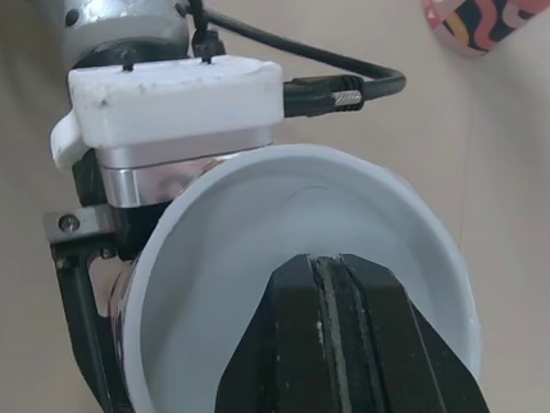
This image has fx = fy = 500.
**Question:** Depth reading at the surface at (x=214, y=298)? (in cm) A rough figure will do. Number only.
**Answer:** 10

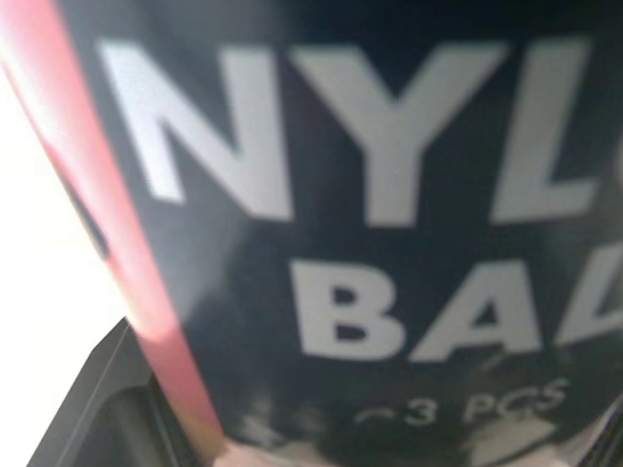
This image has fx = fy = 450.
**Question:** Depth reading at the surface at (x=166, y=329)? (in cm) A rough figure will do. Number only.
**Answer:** 6

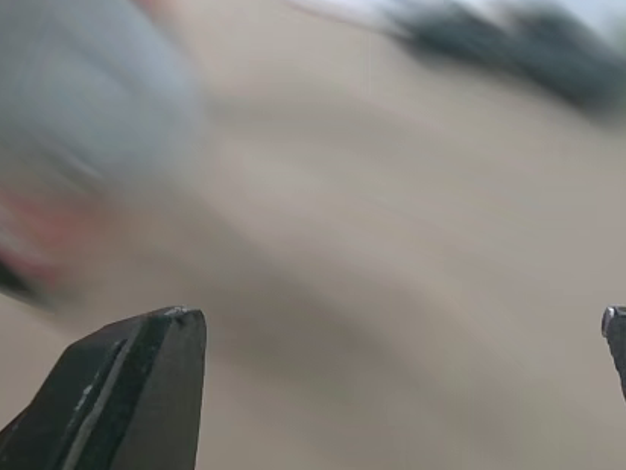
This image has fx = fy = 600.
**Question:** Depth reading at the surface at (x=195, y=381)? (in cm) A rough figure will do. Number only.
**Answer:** 9

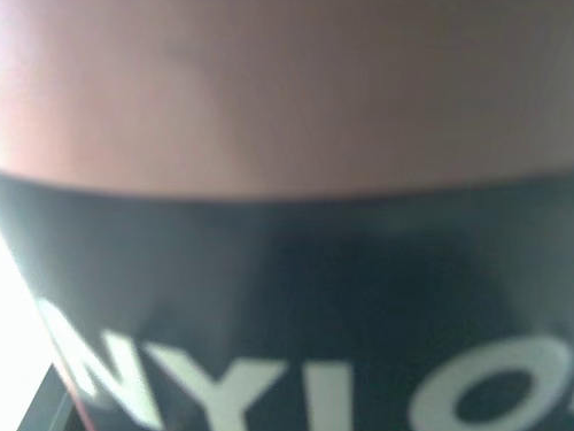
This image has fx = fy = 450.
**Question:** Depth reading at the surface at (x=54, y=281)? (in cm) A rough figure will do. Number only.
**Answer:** 7

